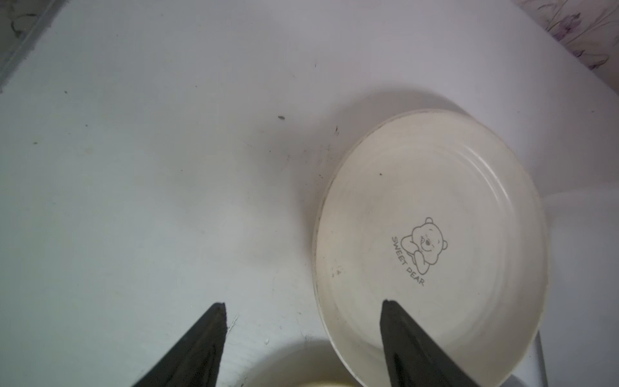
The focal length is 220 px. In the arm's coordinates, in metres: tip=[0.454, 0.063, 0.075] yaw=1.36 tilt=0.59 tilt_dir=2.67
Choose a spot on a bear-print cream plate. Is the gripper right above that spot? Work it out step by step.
Bear-print cream plate: pixel (430, 234)
Where the gripper would land: (287, 275)
Error right in the image: about 0.122 m
Error up in the image: about 0.026 m
Image right, in the arm's axes = (cos(yaw), sin(yaw)) = (cos(1.36), sin(1.36)) = (0.209, 0.978)
Image up, in the arm's axes = (-sin(yaw), cos(yaw)) = (-0.978, 0.209)
Move = error right * image right + error up * image up = 0.122 * (0.209, 0.978) + 0.026 * (-0.978, 0.209) = (0.000, 0.125) m
New position = tip + move = (0.454, 0.063) + (0.000, 0.125) = (0.454, 0.188) m
Length of the move = sqrt(0.000^2 + 0.125^2) = 0.125 m
Lined up (within 0.02 m)? 0.125 >= 0.02, so no
